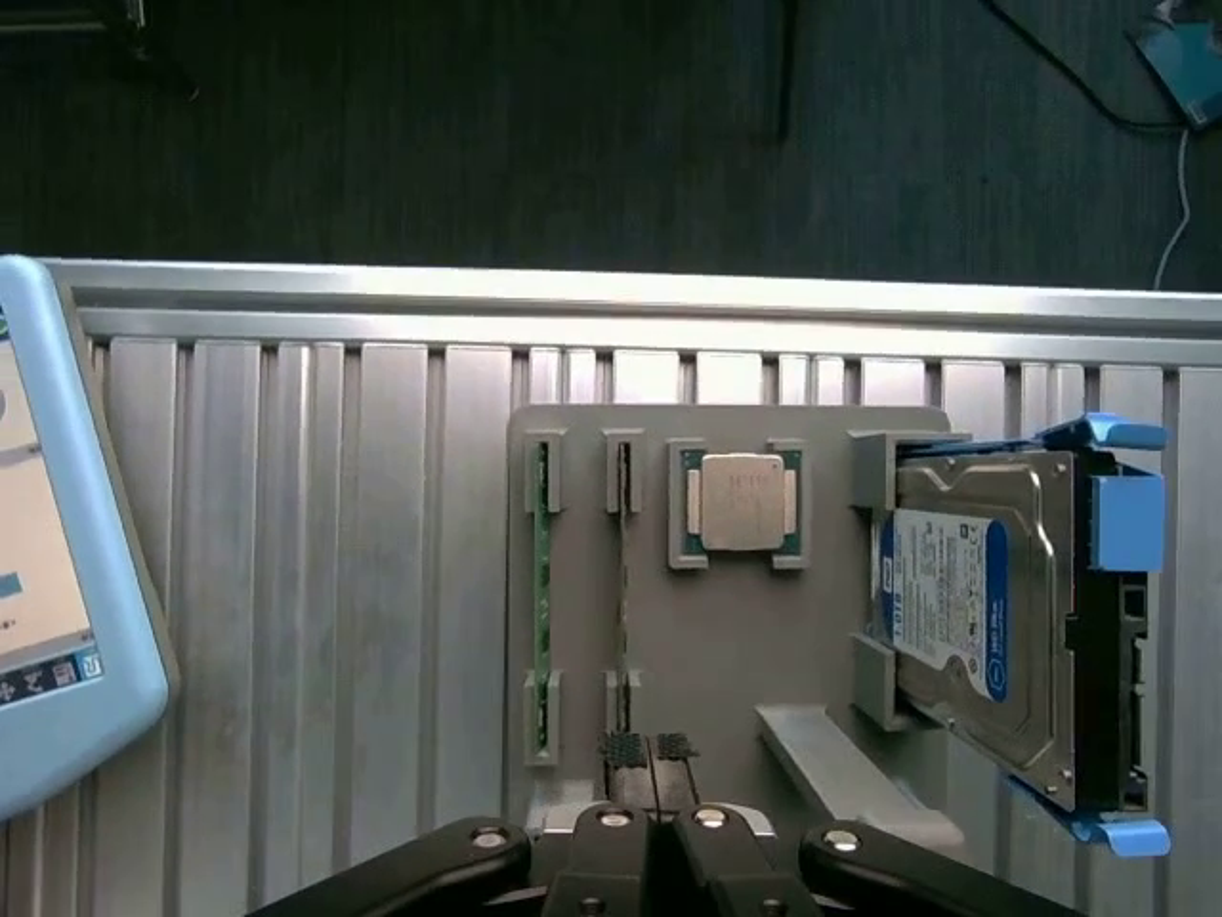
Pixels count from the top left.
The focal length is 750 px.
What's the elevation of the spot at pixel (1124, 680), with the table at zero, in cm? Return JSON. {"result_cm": 15.6}
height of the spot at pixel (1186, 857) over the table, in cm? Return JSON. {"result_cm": 0.0}
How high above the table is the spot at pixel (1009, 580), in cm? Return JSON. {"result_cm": 12.8}
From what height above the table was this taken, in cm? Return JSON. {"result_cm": 35.9}
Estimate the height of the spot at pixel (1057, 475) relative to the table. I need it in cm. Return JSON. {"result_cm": 15.1}
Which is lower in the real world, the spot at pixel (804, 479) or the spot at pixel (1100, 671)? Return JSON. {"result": "spot at pixel (804, 479)"}
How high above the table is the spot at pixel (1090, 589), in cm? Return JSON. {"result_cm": 15.6}
